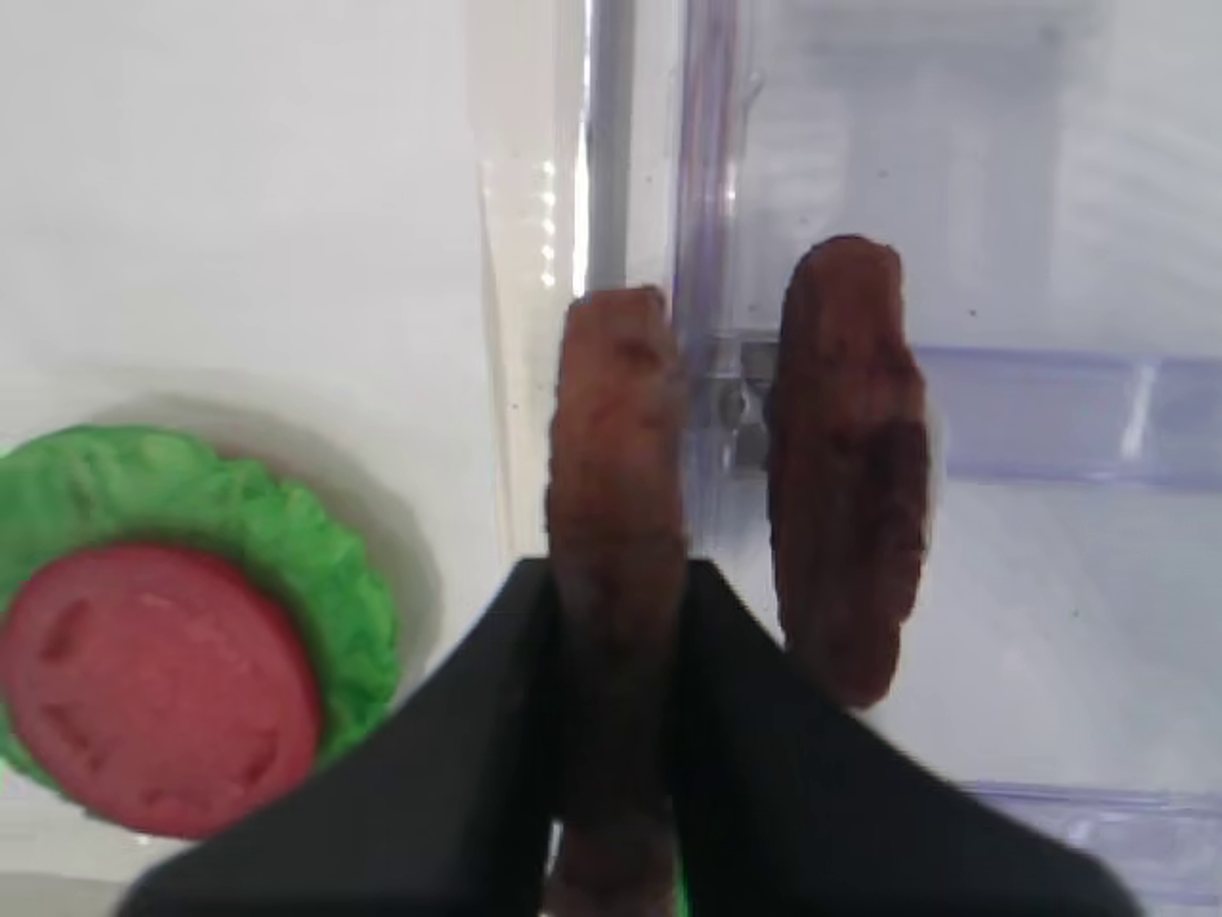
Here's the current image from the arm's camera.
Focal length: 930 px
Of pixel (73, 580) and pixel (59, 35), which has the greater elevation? pixel (73, 580)
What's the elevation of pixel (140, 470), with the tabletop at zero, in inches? 0.8 in
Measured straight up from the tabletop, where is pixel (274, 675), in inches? 1.3 in
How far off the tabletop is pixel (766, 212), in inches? 0.0 in
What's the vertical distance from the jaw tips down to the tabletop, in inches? 4.8 in
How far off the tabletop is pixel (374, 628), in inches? 0.9 in
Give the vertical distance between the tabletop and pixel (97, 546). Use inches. 1.1 in
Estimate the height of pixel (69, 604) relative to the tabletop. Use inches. 1.2 in
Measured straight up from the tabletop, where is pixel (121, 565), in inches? 1.2 in
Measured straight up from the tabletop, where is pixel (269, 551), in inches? 0.9 in
